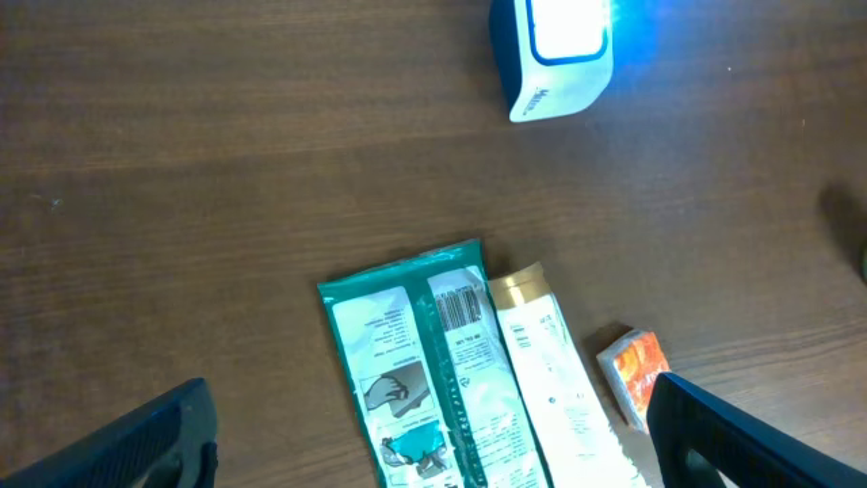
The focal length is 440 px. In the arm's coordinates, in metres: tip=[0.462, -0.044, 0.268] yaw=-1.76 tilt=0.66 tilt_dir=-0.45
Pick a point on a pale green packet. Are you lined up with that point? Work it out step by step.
Pale green packet: at (440, 412)
Where the gripper would land if lowered straight down: (368, 345)
Error right in the image ≈ 0.059 m
Error up in the image ≈ -0.052 m
Image right, in the arm's axes = (cos(yaw), sin(yaw)) = (cos(-1.76), sin(-1.76)) = (-0.188, -0.982)
Image up, in the arm's axes = (-sin(yaw), cos(yaw)) = (0.982, -0.188)
Move = error right * image right + error up * image up = 0.059 * (-0.188, -0.982) + (-0.052) * (0.982, -0.188) = (-0.062, -0.048) m
Target = tip + move = (0.462, -0.044) + (-0.062, -0.048) = (0.400, -0.092) m
Distance to move = sqrt((-0.062)^2 + (-0.048)^2) = 0.078 m
Lined up (within 0.02 m)? 0.078 >= 0.02, so no
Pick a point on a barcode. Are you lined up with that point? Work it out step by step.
Barcode: at (458, 307)
Where the gripper would land if lowered straight down: (368, 345)
Error right in the image ≈ 0.074 m
Error up in the image ≈ 0.033 m
Image right, in the arm's axes = (cos(yaw), sin(yaw)) = (cos(-1.76), sin(-1.76)) = (-0.188, -0.982)
Image up, in the arm's axes = (-sin(yaw), cos(yaw)) = (0.982, -0.188)
Move = error right * image right + error up * image up = 0.074 * (-0.188, -0.982) + 0.033 * (0.982, -0.188) = (0.018, -0.079) m
Target = tip + move = (0.462, -0.044) + (0.018, -0.079) = (0.480, -0.123) m
Distance to move = sqrt(0.018^2 + (-0.079)^2) = 0.081 m
Lined up (within 0.02 m)? 0.081 >= 0.02, so no
